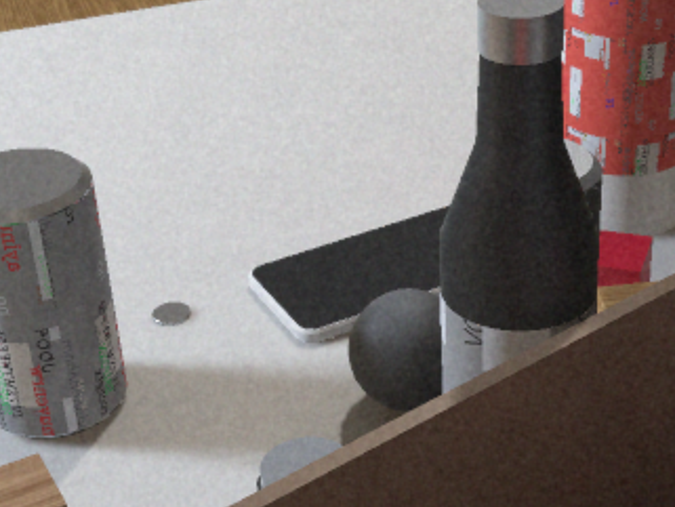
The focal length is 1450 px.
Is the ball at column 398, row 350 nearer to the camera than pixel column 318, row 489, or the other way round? pixel column 318, row 489
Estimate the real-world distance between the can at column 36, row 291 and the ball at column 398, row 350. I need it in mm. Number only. 160
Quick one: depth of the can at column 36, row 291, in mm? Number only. 634
